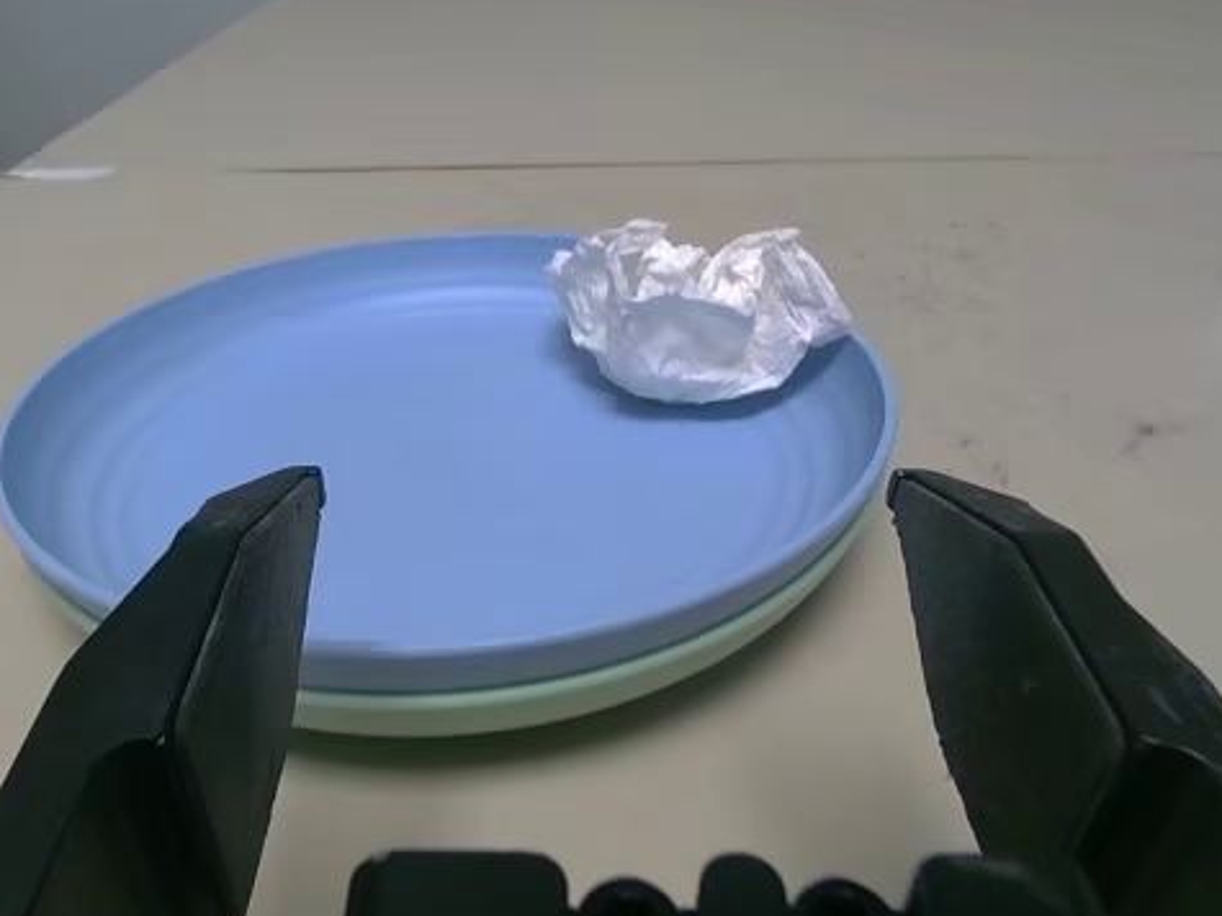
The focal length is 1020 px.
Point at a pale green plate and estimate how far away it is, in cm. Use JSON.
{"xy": [469, 711], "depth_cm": 16.1}
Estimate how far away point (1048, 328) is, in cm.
30.6
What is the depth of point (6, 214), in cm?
43.7
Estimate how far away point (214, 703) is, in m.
0.086
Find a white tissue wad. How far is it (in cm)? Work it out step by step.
Pixel: (680, 322)
Edges: (564, 311), (847, 311)
Span in the image = 847 - 564 = 283 px
True span ≈ 6.7 cm
Depth = focal length * true span / span in the image = 1020 * 6.7 / 283 = 24.1 cm
